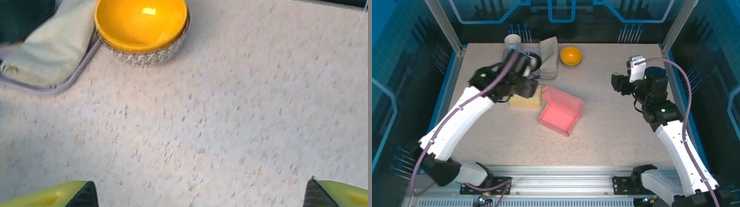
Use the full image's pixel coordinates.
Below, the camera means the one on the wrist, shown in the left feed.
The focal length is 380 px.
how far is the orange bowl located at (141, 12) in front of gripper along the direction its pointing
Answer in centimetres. 39.7 centimetres
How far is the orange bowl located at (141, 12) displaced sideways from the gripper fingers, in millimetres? 73 millimetres to the left
